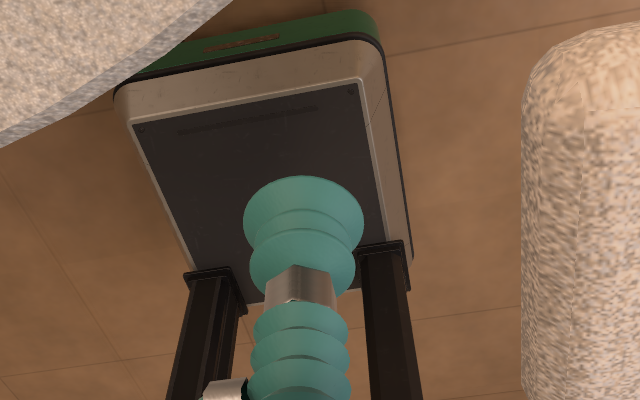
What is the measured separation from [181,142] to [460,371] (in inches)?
47.78

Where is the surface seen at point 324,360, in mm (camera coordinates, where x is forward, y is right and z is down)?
(93, 1, 25)

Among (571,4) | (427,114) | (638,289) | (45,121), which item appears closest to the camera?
(638,289)

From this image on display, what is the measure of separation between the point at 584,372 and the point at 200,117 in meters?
0.742

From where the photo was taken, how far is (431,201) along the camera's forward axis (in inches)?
56.53

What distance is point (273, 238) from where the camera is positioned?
0.109m

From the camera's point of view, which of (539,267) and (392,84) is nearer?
(539,267)

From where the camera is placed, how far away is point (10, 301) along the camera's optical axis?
5.382 feet

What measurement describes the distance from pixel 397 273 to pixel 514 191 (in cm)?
45.4

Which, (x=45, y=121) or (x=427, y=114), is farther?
(x=427, y=114)

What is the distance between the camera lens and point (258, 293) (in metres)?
1.266

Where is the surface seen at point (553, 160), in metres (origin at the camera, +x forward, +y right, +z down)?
(0.337, 0.131, -0.022)

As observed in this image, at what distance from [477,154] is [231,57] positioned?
619 mm

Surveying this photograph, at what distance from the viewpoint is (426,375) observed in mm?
1850

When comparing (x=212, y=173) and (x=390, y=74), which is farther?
(x=390, y=74)

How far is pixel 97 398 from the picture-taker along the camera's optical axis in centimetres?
191.5

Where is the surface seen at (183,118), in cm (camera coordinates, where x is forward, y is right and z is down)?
(100.8, -22.8, -13.6)

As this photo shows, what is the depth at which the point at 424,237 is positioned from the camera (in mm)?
1505

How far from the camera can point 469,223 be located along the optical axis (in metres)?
1.478

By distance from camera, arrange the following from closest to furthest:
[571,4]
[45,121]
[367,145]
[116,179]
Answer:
1. [45,121]
2. [367,145]
3. [571,4]
4. [116,179]

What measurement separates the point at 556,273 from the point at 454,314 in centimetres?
134.1

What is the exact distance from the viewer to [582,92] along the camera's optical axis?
1.026 feet

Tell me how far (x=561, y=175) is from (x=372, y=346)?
720mm
